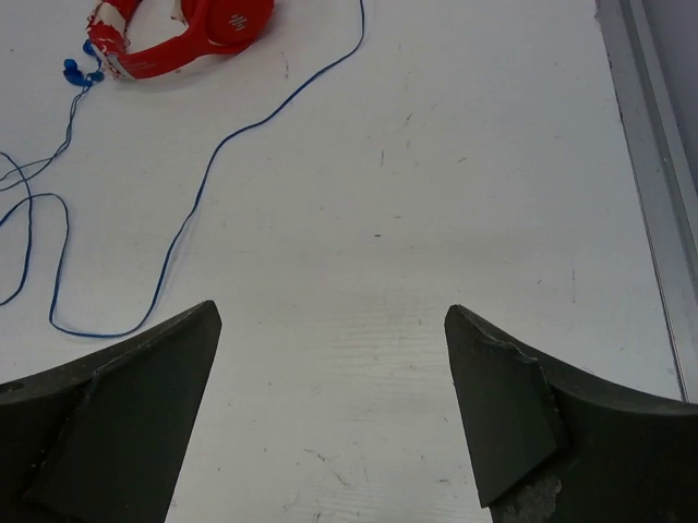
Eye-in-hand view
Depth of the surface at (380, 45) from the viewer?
Roughly 38.7 cm from the viewpoint.

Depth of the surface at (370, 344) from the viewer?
Roughly 30.1 cm from the viewpoint.

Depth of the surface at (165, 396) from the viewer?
Roughly 10.8 cm from the viewpoint.

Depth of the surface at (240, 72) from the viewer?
Roughly 40.1 cm from the viewpoint.

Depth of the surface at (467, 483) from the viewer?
Roughly 26.3 cm from the viewpoint.

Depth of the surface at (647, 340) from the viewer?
Roughly 27.5 cm from the viewpoint.

